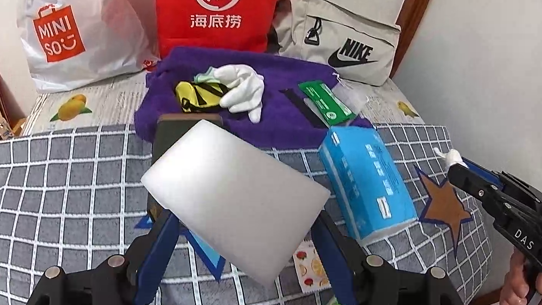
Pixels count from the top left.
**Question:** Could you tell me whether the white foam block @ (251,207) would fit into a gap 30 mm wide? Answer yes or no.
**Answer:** No

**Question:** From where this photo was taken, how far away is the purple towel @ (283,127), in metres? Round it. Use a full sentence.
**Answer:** Relative to the camera, the purple towel @ (283,127) sits at a depth of 0.32 m.

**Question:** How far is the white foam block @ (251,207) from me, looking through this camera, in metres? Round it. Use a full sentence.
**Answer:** In camera coordinates, the white foam block @ (251,207) has a depth of 0.10 m.

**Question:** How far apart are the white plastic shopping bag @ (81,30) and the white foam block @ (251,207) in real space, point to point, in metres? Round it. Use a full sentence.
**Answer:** The actual distance between the white plastic shopping bag @ (81,30) and the white foam block @ (251,207) is close to 0.36 m.

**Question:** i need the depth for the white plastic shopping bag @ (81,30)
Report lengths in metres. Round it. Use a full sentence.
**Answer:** The estimated depth of the white plastic shopping bag @ (81,30) from the camera is 0.26 m.

